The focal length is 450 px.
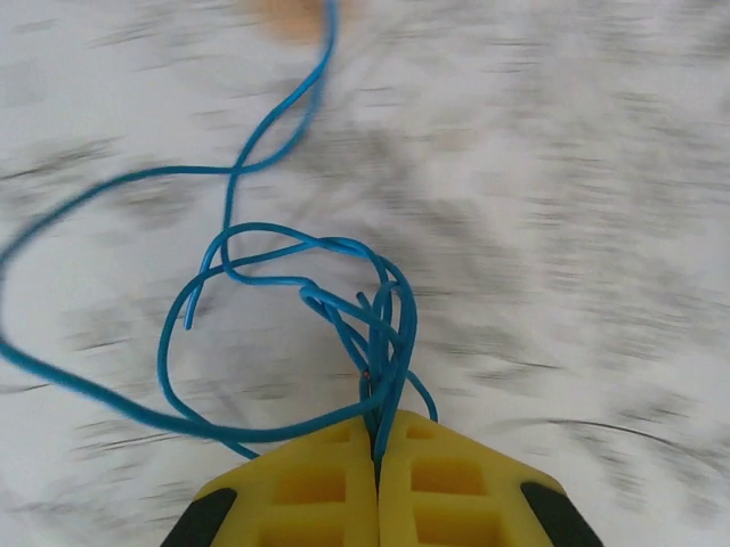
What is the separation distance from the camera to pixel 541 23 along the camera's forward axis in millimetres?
125

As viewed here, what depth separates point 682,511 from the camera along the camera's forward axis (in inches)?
5.13

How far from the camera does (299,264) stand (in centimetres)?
11.5

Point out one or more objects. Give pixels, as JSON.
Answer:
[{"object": "blue cable", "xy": [386, 332]}]

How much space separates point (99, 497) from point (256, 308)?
60 millimetres

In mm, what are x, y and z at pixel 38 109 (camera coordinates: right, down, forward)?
(-80, -40, 107)

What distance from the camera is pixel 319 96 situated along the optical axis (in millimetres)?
116

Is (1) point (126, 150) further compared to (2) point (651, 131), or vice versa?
(2) point (651, 131)

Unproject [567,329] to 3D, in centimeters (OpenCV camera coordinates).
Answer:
(5.6, 1.6, 12.6)

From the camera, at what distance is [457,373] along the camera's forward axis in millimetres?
121

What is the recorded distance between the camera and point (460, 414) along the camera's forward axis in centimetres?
12.1

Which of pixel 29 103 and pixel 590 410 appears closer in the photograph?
pixel 29 103

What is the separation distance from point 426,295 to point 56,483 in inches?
4.03

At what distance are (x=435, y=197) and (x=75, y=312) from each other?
0.10 meters

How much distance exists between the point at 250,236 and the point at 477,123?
0.07 meters

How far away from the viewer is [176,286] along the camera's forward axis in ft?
0.36

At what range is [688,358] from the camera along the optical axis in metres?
0.13
